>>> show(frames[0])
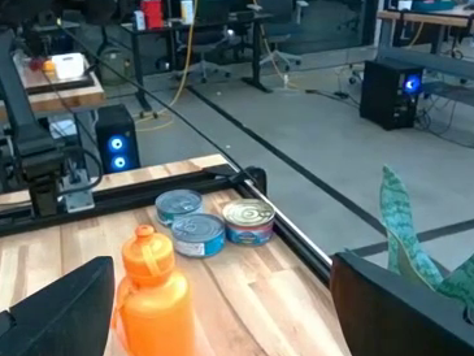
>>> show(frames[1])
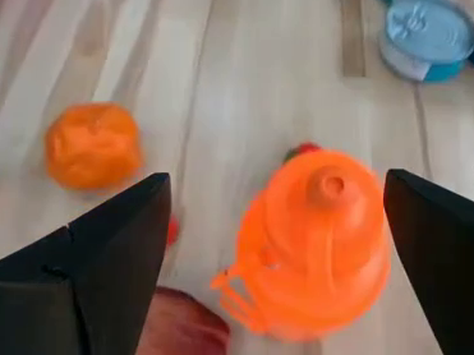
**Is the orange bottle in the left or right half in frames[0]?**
Left

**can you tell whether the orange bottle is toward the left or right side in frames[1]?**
Right

